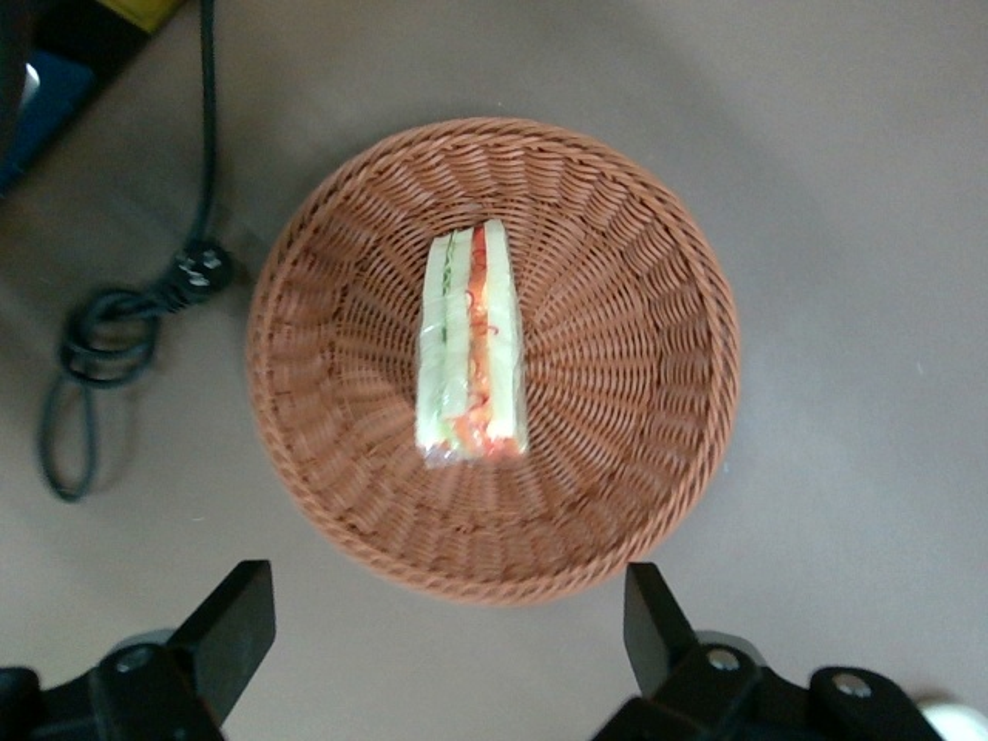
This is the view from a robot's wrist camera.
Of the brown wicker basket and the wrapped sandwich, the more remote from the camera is the brown wicker basket.
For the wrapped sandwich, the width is 54mm.
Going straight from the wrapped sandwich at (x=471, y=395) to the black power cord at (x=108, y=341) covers 293mm.
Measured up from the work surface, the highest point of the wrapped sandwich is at 130mm.
